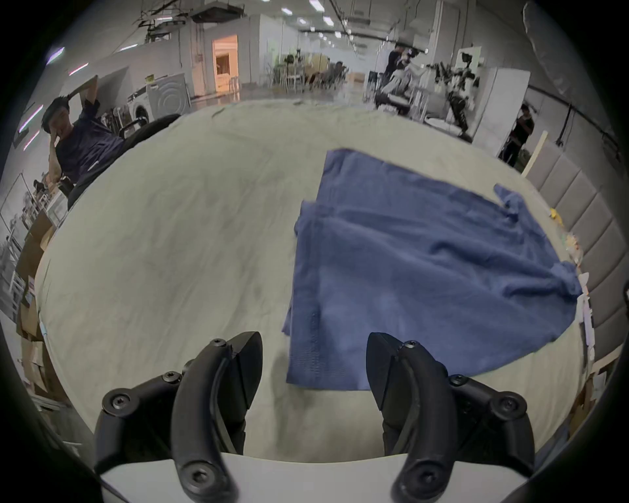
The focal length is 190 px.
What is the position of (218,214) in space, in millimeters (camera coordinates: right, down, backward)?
(-113, -45, -197)

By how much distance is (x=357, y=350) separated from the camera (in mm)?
123

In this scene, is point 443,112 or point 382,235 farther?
point 443,112

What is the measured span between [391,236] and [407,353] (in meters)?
0.136

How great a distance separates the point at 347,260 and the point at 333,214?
0.192ft

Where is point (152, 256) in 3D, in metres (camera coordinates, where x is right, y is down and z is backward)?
(-0.183, 0.005, -0.158)

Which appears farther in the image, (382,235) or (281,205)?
(281,205)

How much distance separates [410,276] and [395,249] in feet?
0.102

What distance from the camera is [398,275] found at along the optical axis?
0.157 meters

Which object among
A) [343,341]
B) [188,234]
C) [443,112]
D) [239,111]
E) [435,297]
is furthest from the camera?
[443,112]

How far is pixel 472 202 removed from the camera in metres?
0.256

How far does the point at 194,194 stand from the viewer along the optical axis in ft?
0.721

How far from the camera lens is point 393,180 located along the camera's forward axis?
26.0cm

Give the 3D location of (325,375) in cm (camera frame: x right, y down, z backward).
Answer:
(0.7, 8.6, -11.2)

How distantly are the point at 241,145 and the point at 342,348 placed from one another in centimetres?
37.9

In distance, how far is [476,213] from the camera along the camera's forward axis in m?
0.244

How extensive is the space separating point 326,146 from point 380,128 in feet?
0.886

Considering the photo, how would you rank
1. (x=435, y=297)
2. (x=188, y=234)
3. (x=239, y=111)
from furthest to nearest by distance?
(x=239, y=111)
(x=188, y=234)
(x=435, y=297)

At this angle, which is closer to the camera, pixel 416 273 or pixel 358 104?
pixel 416 273

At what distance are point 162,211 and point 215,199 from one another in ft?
0.279

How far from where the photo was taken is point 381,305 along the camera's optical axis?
143mm

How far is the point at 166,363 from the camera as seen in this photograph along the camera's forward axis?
4.01 inches

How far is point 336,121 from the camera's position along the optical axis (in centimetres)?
44.1
